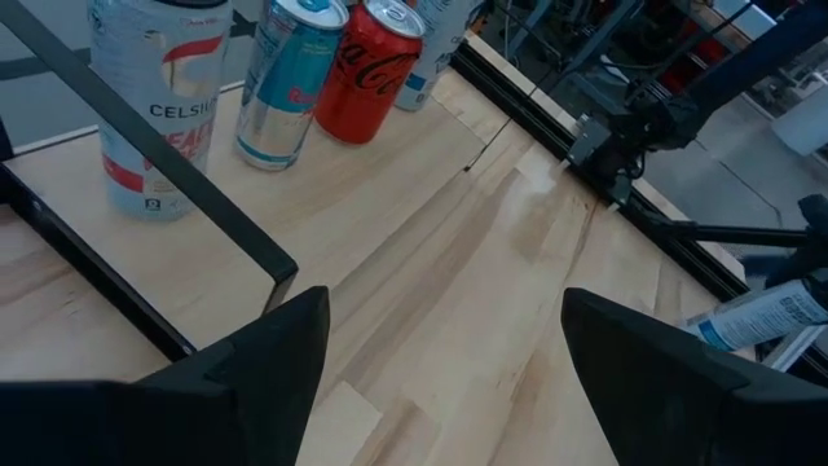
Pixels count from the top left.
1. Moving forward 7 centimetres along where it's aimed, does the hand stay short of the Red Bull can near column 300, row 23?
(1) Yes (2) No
(1)
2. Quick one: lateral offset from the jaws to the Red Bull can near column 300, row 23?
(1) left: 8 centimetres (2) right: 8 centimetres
(1)
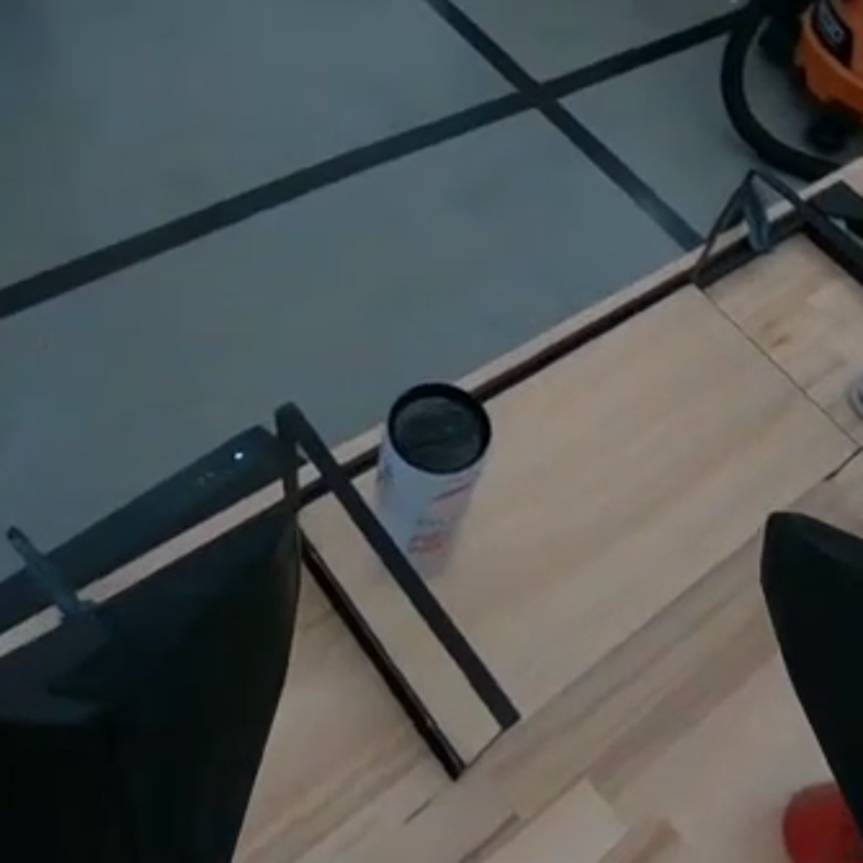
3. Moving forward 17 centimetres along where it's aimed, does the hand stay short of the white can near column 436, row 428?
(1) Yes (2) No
(1)
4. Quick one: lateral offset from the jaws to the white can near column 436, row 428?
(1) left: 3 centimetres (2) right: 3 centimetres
(1)
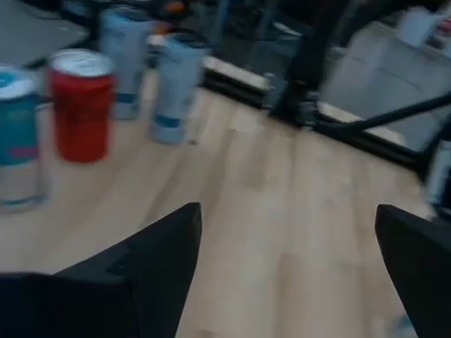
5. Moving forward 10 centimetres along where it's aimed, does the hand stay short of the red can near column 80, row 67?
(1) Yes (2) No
(1)
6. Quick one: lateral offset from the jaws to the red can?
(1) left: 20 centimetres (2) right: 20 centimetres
(1)
